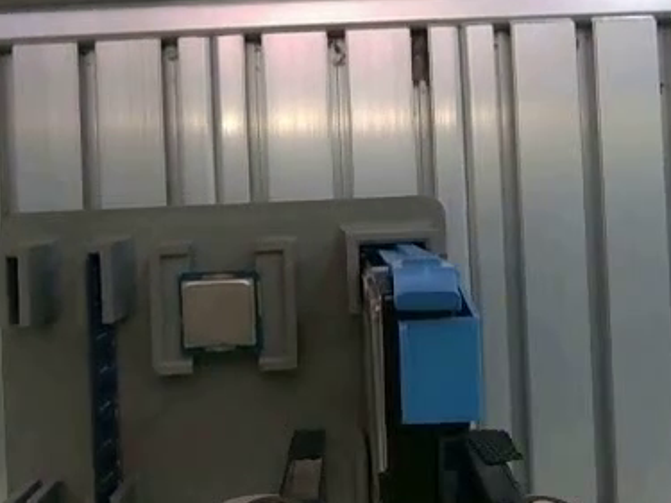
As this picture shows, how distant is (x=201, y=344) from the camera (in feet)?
1.056

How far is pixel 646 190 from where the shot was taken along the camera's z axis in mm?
337

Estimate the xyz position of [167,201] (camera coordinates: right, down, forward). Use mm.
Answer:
(-80, -24, 340)

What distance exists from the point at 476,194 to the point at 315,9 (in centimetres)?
11.7

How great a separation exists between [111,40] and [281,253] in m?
0.133

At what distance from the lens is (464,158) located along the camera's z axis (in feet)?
1.106

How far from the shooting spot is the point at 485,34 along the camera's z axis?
33.2 centimetres

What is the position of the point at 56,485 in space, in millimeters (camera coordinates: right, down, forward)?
(-127, 106, 335)

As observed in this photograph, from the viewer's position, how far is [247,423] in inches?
13.17

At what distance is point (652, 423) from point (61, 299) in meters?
0.285

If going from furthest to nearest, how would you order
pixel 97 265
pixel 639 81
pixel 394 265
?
pixel 639 81 > pixel 97 265 > pixel 394 265

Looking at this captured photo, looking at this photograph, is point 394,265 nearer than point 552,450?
Yes

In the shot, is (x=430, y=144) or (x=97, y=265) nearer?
(x=97, y=265)

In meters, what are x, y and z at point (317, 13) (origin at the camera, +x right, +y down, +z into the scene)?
(-0.009, -0.114, 0.332)

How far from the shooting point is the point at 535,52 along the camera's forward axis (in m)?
0.333

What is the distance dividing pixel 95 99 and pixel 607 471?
0.305 metres

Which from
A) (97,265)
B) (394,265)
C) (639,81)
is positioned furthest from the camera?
(639,81)

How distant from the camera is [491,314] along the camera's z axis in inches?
13.35

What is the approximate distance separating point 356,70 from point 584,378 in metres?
0.183

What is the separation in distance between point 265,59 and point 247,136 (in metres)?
0.038

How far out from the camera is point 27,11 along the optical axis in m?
0.335

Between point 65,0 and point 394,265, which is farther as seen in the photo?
point 65,0

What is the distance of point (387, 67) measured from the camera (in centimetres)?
33.4
